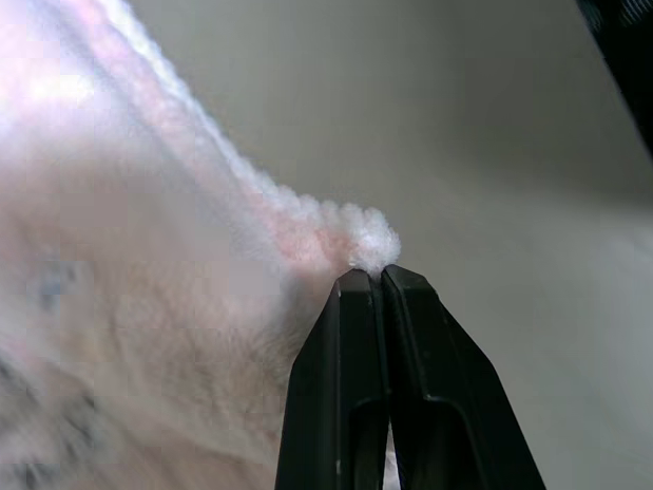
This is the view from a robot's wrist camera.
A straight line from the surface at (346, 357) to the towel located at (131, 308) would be 5 centimetres long.
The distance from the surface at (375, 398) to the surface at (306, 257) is 4 centimetres.
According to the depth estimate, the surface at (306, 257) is 10 centimetres from the camera.
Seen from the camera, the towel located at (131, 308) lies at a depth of 9 centimetres.
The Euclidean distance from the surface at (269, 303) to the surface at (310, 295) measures 1 centimetre.
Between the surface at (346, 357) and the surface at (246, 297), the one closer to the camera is the surface at (346, 357).
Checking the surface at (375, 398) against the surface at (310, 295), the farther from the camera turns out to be the surface at (310, 295).
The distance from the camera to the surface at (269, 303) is 9 centimetres.
